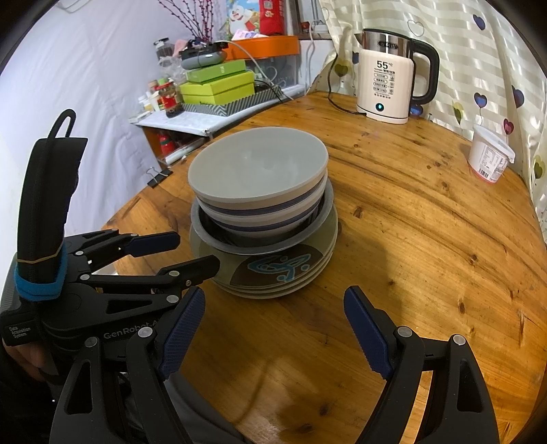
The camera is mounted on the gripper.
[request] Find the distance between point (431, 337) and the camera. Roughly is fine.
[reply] Its depth is about 5 inches.
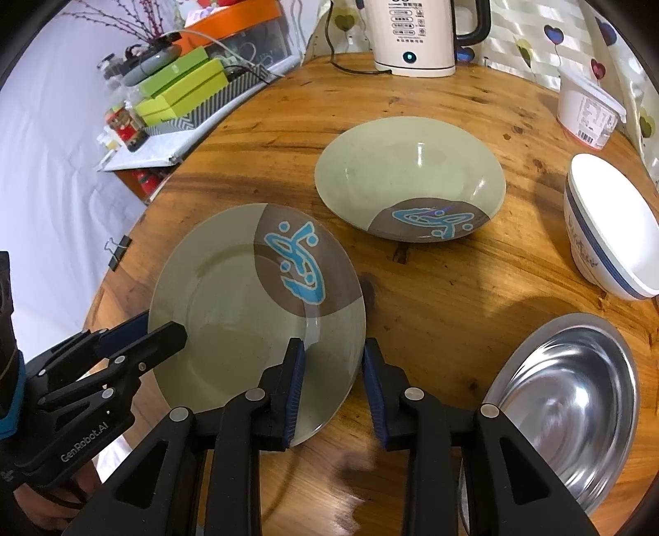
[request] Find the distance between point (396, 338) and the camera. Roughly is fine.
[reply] Its depth is about 5 inches.
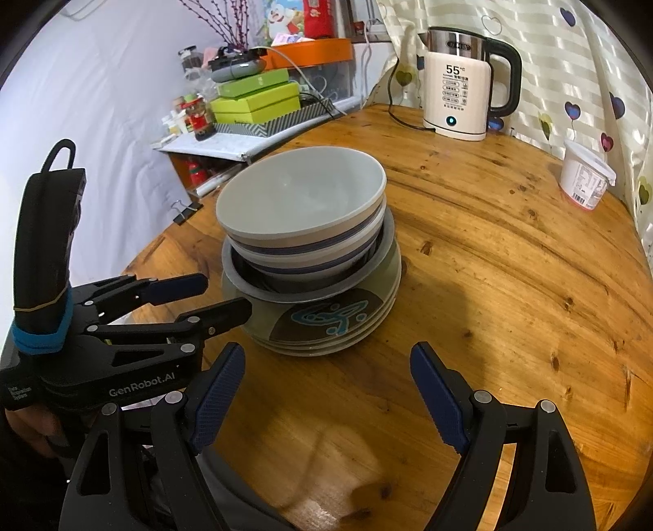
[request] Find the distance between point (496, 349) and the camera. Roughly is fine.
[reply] Its depth is about 6 inches.
